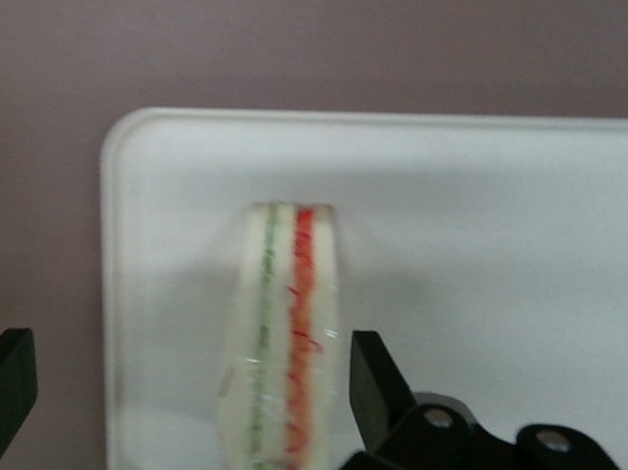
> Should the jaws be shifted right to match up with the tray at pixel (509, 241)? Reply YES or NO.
YES.
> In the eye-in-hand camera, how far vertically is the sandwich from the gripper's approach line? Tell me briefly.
Should be 0.064 m down.
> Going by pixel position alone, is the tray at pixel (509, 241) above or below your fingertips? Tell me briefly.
The tray at pixel (509, 241) appears above the fingertips in the image.
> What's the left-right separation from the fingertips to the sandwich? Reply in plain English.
0.036 m to the right to line up with the sandwich.
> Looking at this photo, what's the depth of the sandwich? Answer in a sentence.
It's 0.287 m away.
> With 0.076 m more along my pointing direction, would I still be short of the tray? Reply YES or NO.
YES.
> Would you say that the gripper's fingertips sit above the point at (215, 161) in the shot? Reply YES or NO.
NO.
